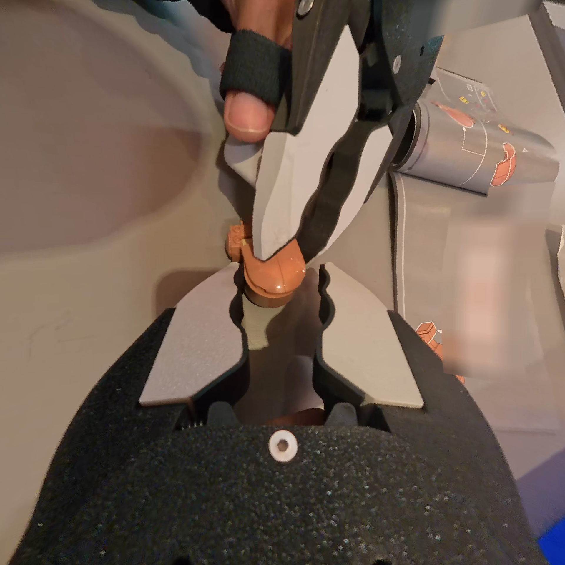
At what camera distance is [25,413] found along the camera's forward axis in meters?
0.111

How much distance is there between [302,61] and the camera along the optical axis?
0.081 metres

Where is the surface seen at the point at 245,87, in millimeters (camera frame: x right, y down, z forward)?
(-15, -80, 97)

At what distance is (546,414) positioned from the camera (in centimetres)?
17.1

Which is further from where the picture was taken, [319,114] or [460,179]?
[460,179]

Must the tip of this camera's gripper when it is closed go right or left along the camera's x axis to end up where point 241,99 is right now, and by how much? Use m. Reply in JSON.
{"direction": "left", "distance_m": 0.017}

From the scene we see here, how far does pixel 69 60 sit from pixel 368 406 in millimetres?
273

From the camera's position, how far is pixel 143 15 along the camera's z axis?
189 millimetres

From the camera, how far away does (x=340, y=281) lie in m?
0.109

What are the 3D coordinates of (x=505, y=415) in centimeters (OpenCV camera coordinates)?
(15.4, 9.1, 16.4)

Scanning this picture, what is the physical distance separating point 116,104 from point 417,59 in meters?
0.186

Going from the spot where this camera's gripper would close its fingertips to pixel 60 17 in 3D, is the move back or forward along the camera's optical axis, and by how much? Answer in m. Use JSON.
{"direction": "forward", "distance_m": 0.027}

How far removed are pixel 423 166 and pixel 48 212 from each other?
25.3cm

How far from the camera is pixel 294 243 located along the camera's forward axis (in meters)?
0.127

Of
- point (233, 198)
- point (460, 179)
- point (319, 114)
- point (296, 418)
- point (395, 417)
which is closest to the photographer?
point (395, 417)

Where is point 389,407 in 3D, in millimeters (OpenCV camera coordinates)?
(28, 32, 62)

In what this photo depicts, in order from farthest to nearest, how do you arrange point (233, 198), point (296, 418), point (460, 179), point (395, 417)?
point (460, 179) > point (233, 198) > point (296, 418) > point (395, 417)

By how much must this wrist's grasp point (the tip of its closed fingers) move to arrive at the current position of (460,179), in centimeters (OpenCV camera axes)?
(14.4, -7.3, 4.7)

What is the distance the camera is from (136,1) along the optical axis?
0.191m

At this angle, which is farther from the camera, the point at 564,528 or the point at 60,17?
the point at 60,17

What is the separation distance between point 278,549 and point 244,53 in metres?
0.146

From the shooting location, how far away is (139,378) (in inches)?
2.61

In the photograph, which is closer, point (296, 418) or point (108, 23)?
point (296, 418)

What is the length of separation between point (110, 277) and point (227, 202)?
0.277 ft

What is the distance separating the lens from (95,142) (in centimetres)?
15.3

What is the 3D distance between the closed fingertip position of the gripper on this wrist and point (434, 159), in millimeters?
146

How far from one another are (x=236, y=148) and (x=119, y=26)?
0.172 m
